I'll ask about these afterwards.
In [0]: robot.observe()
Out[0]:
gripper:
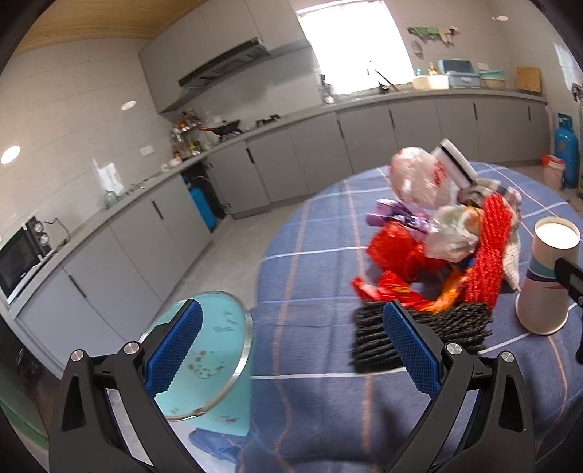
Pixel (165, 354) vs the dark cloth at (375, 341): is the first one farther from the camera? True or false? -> false
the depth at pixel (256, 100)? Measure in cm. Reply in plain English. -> In camera coordinates, pixel (256, 100) has a depth of 205.3 centimetres.
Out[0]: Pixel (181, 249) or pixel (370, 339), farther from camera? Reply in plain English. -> When pixel (181, 249) and pixel (370, 339) are compared by camera distance, the farther is pixel (181, 249).
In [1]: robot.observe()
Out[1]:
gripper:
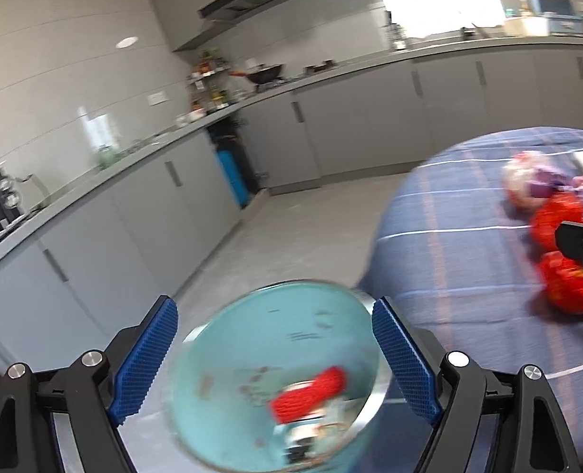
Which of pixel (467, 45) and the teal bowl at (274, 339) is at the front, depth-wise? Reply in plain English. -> Pixel (467, 45) and the teal bowl at (274, 339) differ in depth, and the closer of them is the teal bowl at (274, 339).
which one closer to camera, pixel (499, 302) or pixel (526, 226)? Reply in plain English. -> Between pixel (499, 302) and pixel (526, 226), the one closer to the camera is pixel (499, 302).
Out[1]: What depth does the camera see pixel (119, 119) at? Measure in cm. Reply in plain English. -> The camera is separated from pixel (119, 119) by 165.1 centimetres.
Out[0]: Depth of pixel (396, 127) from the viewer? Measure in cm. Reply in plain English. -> Seen from the camera, pixel (396, 127) lies at a depth of 149.5 centimetres.
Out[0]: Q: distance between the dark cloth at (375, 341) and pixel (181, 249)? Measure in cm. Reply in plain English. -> In the real scene, the dark cloth at (375, 341) and pixel (181, 249) are separated by 163.6 centimetres, point to point.
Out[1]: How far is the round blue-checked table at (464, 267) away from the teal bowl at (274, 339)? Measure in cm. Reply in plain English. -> Between the round blue-checked table at (464, 267) and the teal bowl at (274, 339), the distance is 24.4 centimetres.
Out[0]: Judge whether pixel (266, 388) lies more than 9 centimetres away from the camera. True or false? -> true
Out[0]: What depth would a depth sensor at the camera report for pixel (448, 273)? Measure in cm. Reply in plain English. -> The image puts pixel (448, 273) at a depth of 20.0 centimetres.
